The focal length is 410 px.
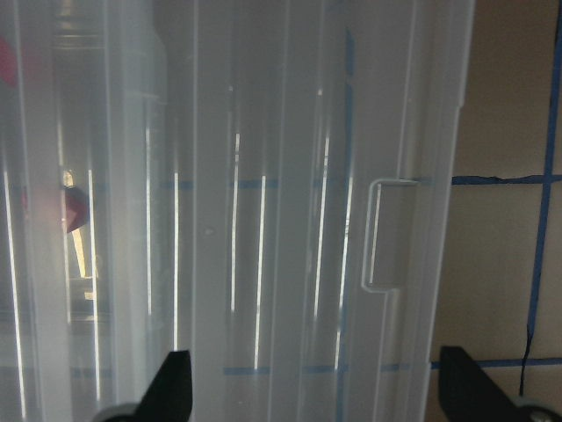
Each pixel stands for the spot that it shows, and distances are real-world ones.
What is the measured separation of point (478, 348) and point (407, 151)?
0.271 meters

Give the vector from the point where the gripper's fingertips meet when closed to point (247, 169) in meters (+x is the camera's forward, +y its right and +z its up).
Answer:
(0.309, -0.056, 0.105)

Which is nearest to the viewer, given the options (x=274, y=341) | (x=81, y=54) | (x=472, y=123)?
(x=81, y=54)

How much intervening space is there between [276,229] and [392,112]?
0.190 meters

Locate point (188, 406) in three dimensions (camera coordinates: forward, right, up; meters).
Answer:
(0.142, -0.034, -0.069)

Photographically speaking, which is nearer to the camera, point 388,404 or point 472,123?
point 472,123

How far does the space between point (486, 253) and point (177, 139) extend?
39.1 centimetres

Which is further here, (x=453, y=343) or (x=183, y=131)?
(x=453, y=343)

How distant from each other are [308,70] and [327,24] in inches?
2.07

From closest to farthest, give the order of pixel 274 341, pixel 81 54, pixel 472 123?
pixel 81 54 → pixel 472 123 → pixel 274 341

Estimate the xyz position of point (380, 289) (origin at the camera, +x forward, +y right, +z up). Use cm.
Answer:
(50.0, 11.6, -10.0)

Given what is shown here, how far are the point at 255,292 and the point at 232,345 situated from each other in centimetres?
7.7

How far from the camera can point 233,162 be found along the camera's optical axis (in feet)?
1.531

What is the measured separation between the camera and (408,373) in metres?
0.522

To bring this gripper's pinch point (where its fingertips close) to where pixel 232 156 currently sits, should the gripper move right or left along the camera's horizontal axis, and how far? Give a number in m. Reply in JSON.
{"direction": "left", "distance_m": 0.073}

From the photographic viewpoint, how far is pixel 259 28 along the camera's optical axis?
440mm

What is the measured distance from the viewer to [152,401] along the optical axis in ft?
0.367

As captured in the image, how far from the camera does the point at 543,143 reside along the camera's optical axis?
47.1 cm

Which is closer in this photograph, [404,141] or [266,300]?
[404,141]

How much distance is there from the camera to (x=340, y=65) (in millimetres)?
449

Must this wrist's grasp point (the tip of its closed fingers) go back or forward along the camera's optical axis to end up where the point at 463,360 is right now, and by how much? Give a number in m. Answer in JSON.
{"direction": "back", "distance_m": 0.028}

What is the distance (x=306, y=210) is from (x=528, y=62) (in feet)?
0.980

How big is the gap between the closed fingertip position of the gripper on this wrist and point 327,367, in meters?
0.388

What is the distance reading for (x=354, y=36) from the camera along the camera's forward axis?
0.444 metres

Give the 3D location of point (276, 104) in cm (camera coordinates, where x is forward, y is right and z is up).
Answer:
(45.6, -1.1, 11.7)

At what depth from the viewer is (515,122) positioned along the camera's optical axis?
466 mm

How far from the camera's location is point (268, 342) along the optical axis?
1.670 feet
